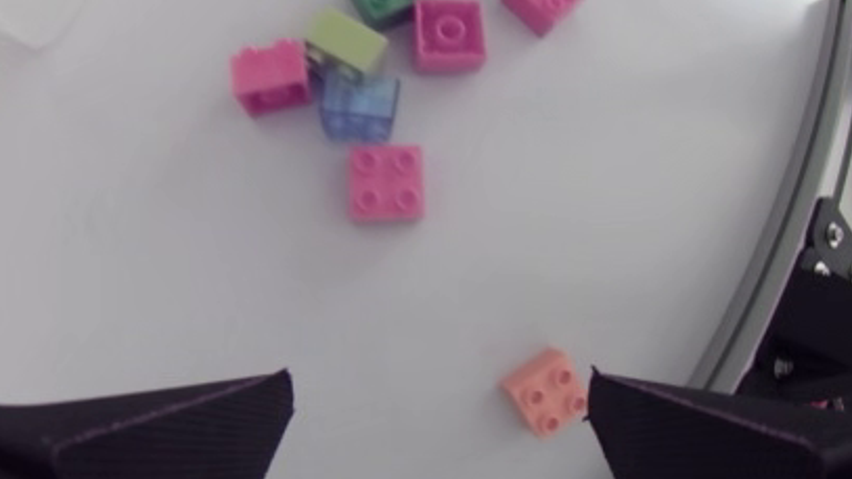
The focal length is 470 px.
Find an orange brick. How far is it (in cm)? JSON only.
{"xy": [543, 392], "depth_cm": 20.5}
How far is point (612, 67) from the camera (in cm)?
23.6
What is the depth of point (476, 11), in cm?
20.1
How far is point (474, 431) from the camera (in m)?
0.223
